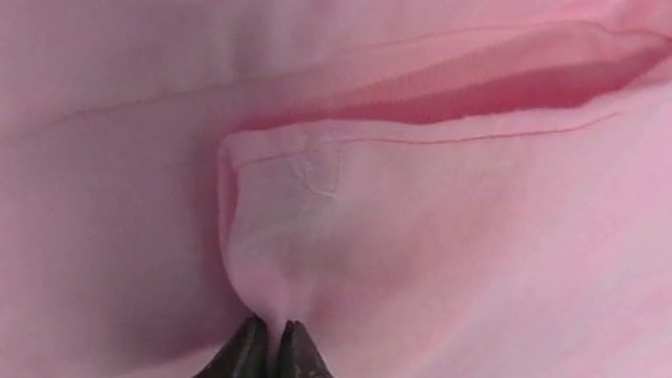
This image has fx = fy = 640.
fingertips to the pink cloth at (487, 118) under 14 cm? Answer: Yes.
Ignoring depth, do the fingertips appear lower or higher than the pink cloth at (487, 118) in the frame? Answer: Lower.
